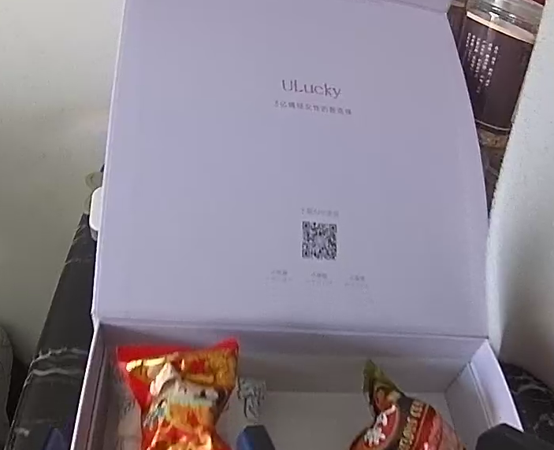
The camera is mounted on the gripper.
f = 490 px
Measure the straight-line distance from point (x=124, y=49) to point (x=197, y=200). (Unit: inches) Just the number.
4.1
camera distance: point (x=197, y=200) less than point (x=477, y=101)?
Yes.
What distance is point (x=124, y=49) from the camera at, in inches? Just the number.
10.4
Depth of point (x=113, y=221) from the viewer, in inches? Just the number.
9.2
Can you tell how far point (x=321, y=148) is from the camera, in inches? Just the number.
10.5
Could you estimate how far point (x=496, y=150) is from the camera, in inches? Just the number.
13.6
I need to know if point (x=70, y=406) is closer than 20 inches to the camera.
Yes.
